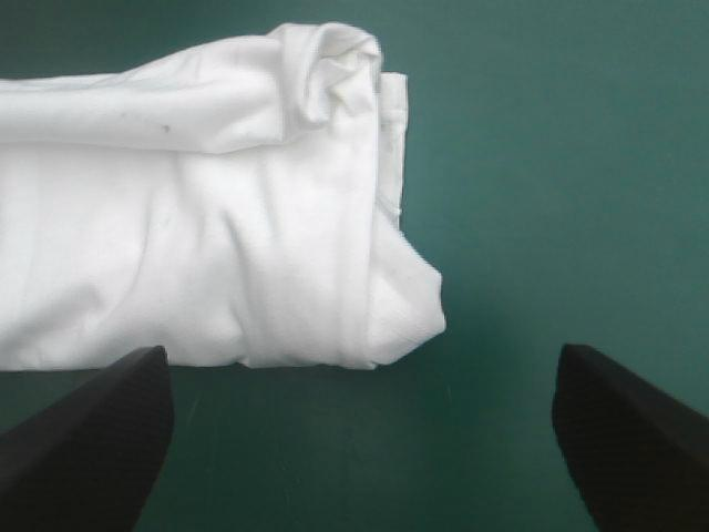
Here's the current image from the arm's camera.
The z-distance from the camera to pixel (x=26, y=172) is 10.0 in.
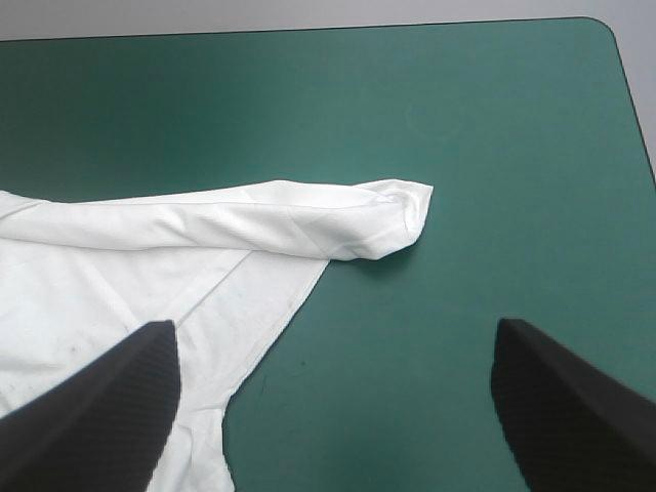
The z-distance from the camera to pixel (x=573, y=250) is 18.6 in.
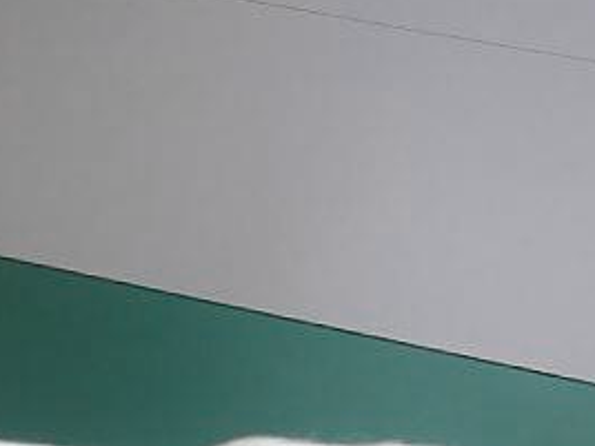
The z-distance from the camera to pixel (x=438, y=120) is 33.1 in.
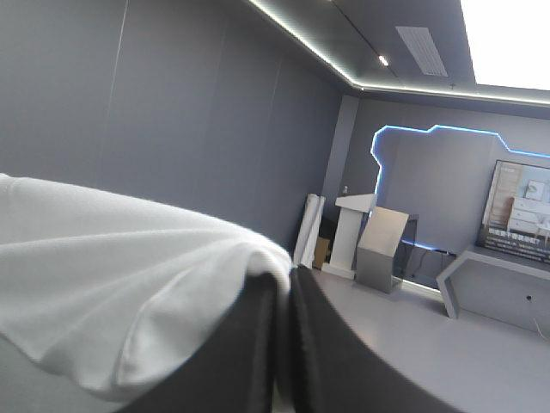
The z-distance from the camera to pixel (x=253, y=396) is 2.5 in.
